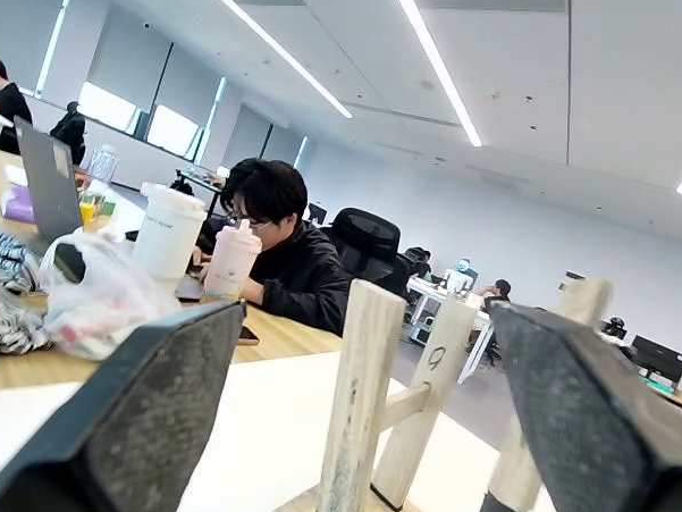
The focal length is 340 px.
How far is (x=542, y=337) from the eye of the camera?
68mm

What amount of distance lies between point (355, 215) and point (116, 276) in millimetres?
979

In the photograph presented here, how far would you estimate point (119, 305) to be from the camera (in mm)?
474

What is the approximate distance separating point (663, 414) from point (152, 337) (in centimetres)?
8.4

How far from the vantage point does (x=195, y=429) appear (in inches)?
2.76

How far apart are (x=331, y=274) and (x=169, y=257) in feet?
1.431

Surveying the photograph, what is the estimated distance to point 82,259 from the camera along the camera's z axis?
1.522 feet

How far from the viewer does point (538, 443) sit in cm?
6.6

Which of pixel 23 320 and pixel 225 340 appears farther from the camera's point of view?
pixel 23 320

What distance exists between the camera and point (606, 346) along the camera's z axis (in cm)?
6.0

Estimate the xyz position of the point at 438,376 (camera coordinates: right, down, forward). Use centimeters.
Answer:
(9.4, 11.6, 31.9)

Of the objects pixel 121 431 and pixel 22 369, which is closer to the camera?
pixel 121 431

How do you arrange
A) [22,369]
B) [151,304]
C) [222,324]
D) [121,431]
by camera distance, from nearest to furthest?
1. [121,431]
2. [222,324]
3. [22,369]
4. [151,304]

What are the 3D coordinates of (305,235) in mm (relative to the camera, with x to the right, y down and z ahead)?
(-104, -60, 1041)

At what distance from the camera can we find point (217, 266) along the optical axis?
2.297 ft

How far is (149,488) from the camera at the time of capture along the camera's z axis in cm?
5.6

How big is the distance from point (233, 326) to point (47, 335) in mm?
474

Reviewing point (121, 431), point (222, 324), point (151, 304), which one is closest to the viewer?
point (121, 431)

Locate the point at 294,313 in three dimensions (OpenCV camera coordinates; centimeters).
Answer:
(-11.7, 14.8, 86.9)

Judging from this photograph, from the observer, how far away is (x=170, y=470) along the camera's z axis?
0.061 metres

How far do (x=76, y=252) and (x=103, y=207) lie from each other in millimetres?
733

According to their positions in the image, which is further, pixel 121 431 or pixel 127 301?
pixel 127 301
